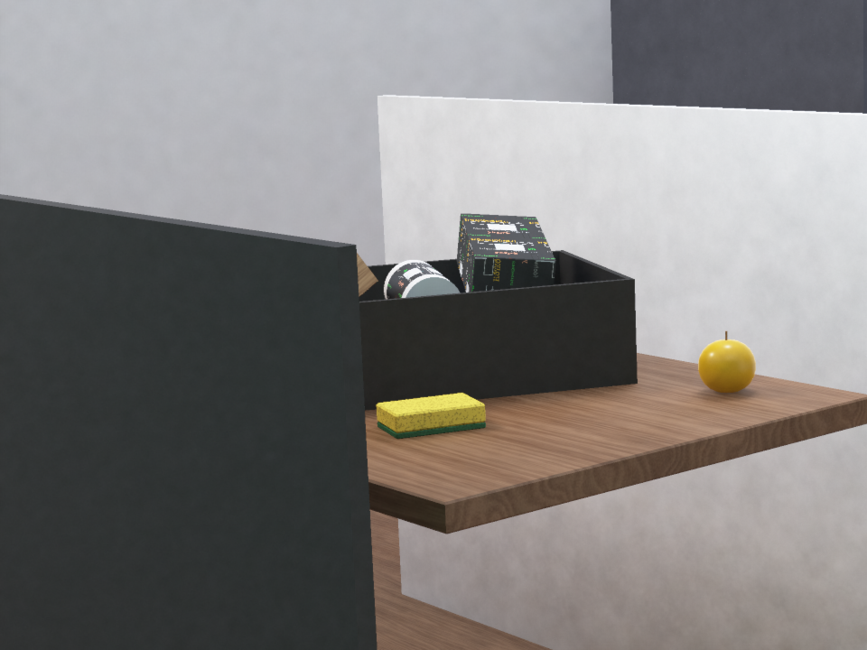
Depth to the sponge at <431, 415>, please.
Looks like 2.03 m.

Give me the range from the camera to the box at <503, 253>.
Close to 2.24 m.

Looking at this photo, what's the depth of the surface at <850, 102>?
Roughly 4.38 m.

